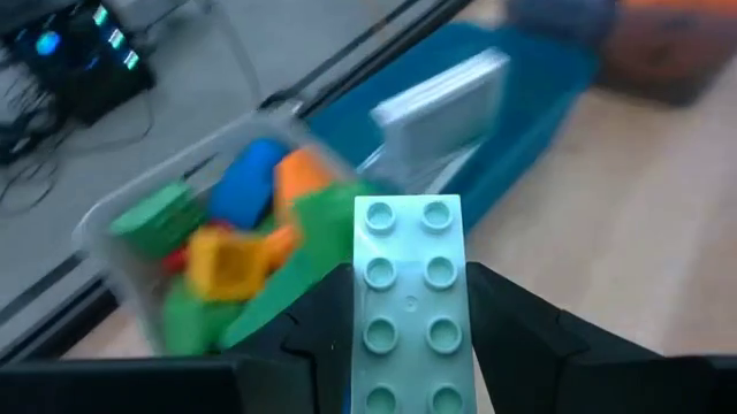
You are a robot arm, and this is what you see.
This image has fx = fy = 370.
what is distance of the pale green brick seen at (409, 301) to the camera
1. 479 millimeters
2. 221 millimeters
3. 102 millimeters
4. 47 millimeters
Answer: 3
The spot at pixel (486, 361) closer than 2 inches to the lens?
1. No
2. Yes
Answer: 1
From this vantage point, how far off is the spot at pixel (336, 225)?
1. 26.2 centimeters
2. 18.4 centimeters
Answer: 2
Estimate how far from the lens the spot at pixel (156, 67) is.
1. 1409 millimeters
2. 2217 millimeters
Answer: 2
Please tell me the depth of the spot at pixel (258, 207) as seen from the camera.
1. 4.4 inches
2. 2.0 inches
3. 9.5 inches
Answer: 3
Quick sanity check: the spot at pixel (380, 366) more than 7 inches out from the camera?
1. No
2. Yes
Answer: 1
